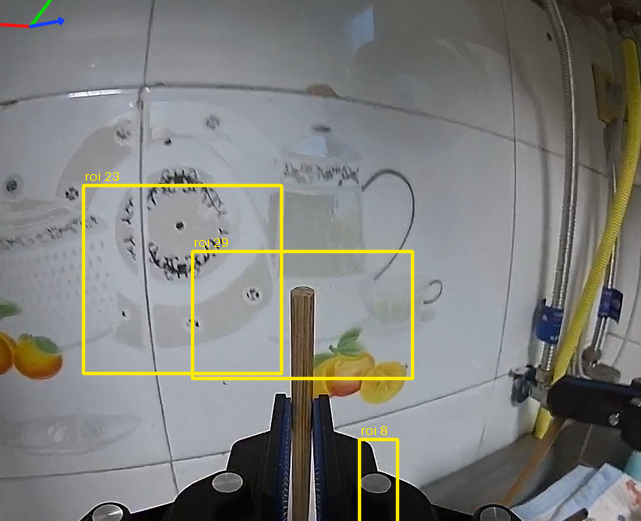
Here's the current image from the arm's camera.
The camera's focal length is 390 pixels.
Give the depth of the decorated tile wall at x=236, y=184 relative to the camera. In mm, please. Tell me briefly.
The decorated tile wall at x=236, y=184 sits about 233mm away.

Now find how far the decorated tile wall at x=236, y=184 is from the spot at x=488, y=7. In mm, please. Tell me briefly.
About 324mm apart.

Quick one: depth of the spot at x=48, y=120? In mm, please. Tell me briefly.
Around 175mm.

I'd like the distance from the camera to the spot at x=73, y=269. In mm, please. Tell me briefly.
Estimated at 194mm.

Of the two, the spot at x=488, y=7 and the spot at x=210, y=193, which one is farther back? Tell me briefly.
I'd go with the spot at x=488, y=7.

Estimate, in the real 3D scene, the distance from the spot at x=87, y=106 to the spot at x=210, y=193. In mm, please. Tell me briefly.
Just about 96mm.

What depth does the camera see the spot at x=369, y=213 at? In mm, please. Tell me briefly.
Depth: 277mm.

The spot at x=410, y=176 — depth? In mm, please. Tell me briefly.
About 289mm.

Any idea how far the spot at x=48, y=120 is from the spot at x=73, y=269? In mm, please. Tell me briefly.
It's about 92mm.

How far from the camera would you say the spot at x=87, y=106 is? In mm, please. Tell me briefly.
Roughly 186mm.

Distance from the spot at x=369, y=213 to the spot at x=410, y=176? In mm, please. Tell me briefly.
My estimate is 47mm.

